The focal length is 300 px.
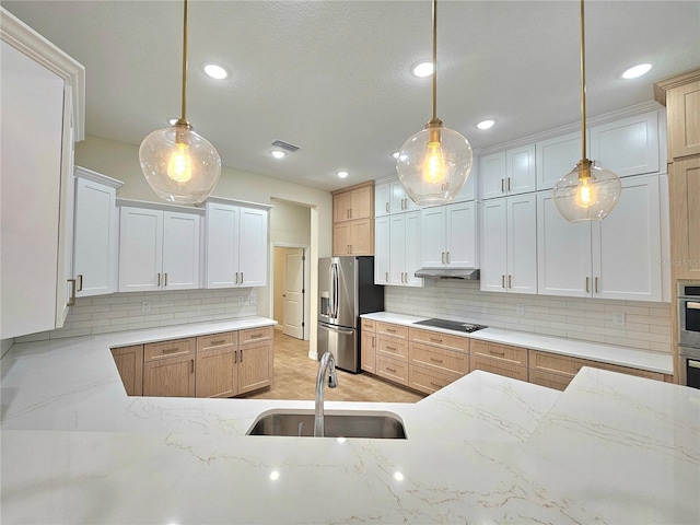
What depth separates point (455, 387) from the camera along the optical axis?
5.35ft

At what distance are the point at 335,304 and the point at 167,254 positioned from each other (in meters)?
2.31

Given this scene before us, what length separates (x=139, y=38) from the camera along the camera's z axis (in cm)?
177

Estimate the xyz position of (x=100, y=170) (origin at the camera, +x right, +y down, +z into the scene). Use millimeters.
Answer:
(-2567, -949, 3105)

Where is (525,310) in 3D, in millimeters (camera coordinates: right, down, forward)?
(1932, 524, 3328)

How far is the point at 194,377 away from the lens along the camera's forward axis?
3109 millimetres

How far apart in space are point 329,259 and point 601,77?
141 inches

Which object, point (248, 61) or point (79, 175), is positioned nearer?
point (248, 61)

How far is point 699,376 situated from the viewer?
194 cm

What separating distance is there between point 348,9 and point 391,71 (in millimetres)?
557

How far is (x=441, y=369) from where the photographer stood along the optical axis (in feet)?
11.3

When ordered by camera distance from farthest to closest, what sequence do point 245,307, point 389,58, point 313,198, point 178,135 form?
point 313,198
point 245,307
point 389,58
point 178,135

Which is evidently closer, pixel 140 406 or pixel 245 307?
pixel 140 406

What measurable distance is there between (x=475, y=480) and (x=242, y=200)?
3873 millimetres

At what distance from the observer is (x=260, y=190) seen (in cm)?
437

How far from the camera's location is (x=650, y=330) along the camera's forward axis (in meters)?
2.58

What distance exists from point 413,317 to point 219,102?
341 cm

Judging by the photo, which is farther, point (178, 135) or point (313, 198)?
point (313, 198)

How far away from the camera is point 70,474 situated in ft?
2.50

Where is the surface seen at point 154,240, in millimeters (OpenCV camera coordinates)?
(-2060, -237, 3189)

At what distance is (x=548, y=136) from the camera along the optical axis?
2.95 meters

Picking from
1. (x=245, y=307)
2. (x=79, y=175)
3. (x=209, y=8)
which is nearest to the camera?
(x=209, y=8)

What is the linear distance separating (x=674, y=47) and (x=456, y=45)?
1.30m
